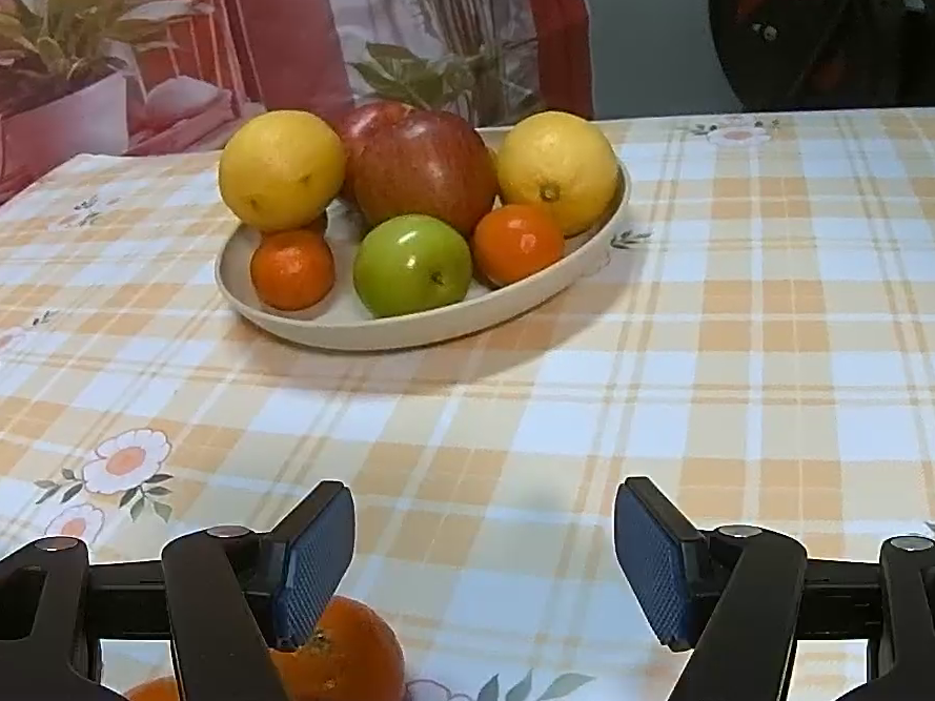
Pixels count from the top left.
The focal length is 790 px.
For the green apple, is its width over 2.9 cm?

yes

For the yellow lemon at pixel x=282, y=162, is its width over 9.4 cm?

no

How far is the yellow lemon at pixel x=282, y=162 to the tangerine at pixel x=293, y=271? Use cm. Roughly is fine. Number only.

5

